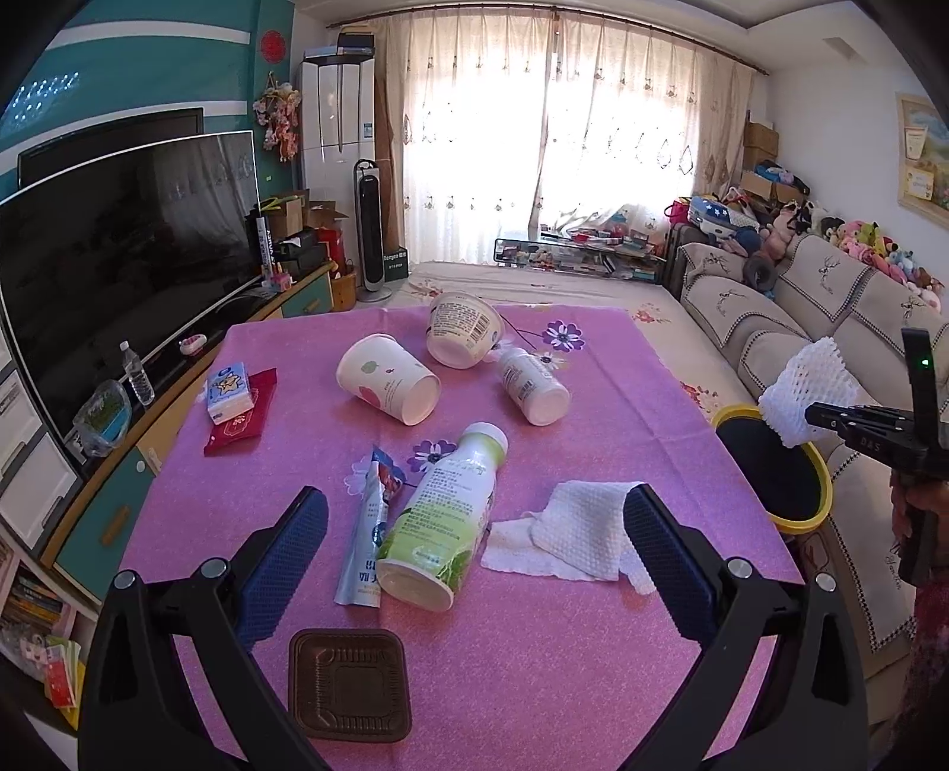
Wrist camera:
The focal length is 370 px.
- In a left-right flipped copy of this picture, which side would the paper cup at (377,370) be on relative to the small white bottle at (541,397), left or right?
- right
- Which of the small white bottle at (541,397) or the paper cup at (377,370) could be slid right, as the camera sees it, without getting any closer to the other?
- the small white bottle
